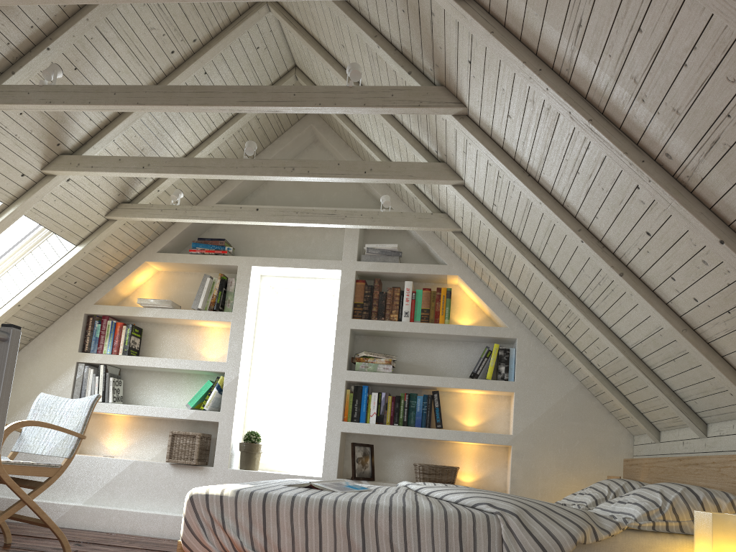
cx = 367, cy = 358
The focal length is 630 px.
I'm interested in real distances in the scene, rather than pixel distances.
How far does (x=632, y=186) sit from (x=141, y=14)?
2.33 meters

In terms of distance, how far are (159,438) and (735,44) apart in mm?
3898

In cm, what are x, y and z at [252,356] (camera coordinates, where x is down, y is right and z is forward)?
(-1, -78, 428)

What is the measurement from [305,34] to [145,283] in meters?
2.11

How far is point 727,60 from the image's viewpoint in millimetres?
1208

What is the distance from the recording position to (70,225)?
364 centimetres

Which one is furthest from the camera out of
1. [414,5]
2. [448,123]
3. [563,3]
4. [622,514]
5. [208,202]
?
[208,202]

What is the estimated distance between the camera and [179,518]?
152 inches

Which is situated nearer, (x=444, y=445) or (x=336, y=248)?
(x=444, y=445)

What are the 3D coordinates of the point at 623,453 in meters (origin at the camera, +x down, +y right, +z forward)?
(0.56, 1.49, 3.68)

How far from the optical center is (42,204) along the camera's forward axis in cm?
337

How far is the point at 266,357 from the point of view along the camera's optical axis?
4354 millimetres

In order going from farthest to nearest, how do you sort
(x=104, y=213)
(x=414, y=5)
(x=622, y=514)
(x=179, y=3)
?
(x=104, y=213), (x=179, y=3), (x=622, y=514), (x=414, y=5)

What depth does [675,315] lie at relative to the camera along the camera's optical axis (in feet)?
6.99

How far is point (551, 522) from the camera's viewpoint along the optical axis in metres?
1.88

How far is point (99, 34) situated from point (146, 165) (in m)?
0.59

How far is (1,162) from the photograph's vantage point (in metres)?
2.99

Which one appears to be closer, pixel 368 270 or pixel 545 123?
pixel 545 123

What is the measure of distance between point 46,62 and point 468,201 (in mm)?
1923

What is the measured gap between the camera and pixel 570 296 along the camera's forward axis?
9.14ft

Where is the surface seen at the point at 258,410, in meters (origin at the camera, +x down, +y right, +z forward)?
(0.36, -0.75, 4.30)

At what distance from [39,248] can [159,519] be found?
1.80m

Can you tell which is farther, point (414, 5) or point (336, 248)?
point (336, 248)
